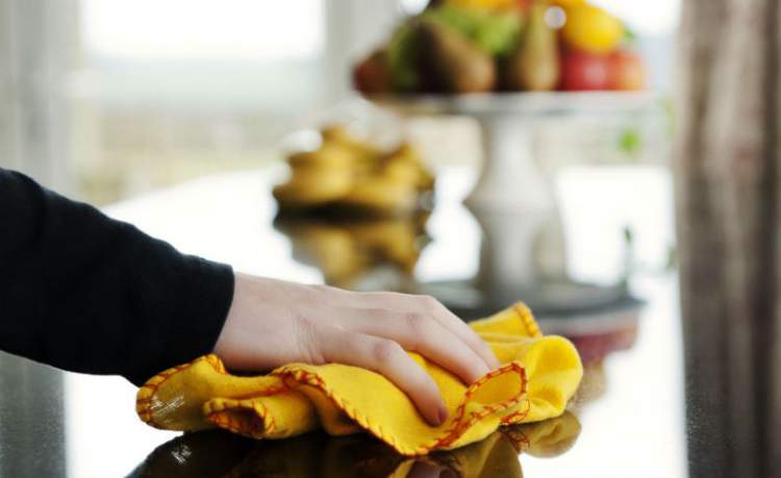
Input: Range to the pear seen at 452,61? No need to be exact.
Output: Close to 193 centimeters.
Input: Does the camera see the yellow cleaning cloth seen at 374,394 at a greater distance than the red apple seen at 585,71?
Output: no
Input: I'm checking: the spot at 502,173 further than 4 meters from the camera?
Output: no
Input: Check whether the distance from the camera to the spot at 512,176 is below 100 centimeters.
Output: no
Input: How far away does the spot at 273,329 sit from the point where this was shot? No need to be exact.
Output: 117 centimeters, roughly.
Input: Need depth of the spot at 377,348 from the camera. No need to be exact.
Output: The depth is 114 centimeters.
